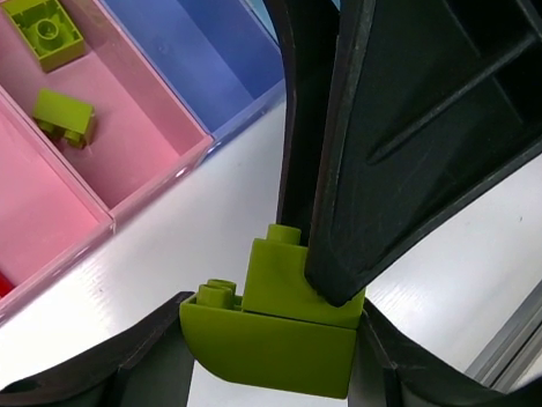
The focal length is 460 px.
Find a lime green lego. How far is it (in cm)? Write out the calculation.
Pixel: (36, 14)
Edges: (24, 41), (66, 12)
Span in pixels = √((66 - 24)² + (41 - 12)²) = 51 px
Actual span ≈ 3.3 cm
Distance = focal length · actual span / span in pixels = 460 · 3.3 / 51 = 29.8 cm
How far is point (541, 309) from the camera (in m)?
0.44
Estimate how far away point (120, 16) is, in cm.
32.2
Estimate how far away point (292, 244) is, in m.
0.13
